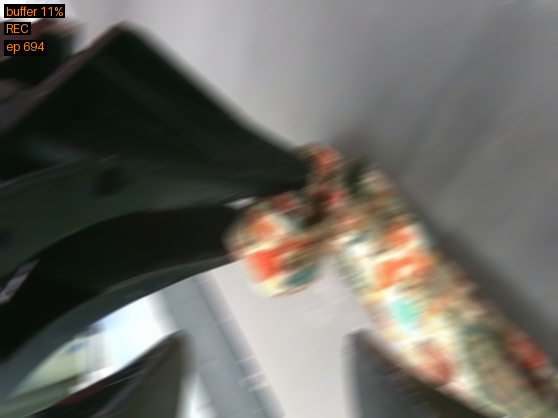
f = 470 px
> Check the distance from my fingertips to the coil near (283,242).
From the fingertips, the distance to the coil near (283,242) comes to 3.3 centimetres.
